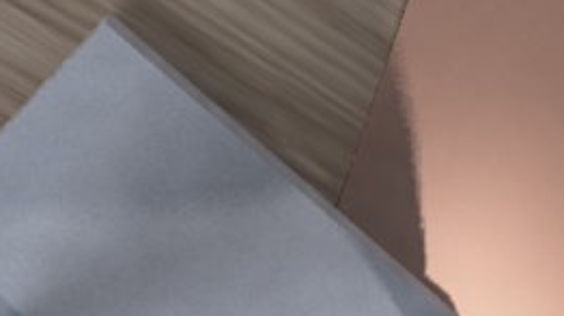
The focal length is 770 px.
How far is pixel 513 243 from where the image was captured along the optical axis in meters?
0.175

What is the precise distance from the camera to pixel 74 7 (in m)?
0.144

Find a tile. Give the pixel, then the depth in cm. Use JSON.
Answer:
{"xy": [136, 282], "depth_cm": 16.2}

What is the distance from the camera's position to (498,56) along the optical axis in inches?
6.11

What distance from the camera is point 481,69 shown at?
156 millimetres

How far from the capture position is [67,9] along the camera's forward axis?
14.4cm

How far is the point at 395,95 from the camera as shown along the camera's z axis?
157mm
